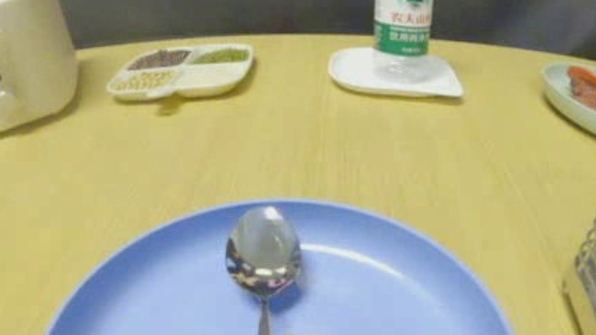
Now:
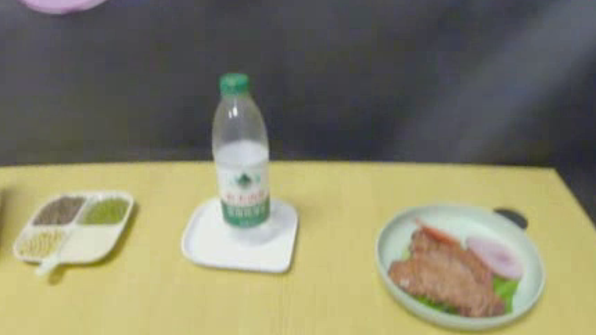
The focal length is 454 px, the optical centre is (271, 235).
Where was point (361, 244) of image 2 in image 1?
[518, 91]
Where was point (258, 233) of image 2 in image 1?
[424, 64]
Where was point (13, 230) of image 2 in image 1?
[101, 79]
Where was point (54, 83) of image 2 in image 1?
out of view
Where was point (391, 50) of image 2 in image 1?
out of view
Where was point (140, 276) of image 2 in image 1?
[282, 105]
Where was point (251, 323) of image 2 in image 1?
[444, 140]
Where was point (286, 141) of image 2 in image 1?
hidden
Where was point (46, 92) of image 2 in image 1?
out of view
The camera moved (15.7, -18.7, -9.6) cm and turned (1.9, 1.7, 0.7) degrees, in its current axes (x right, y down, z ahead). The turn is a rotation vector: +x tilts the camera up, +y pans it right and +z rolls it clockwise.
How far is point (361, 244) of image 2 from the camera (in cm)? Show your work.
Same point in image 1: (518, 91)
Lens distortion: too large to triangulate
Estimated depth ≈ 54.7 cm
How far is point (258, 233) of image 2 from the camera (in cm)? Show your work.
Same point in image 1: (424, 64)
Lens distortion: too large to triangulate
Estimated depth ≈ 54.8 cm
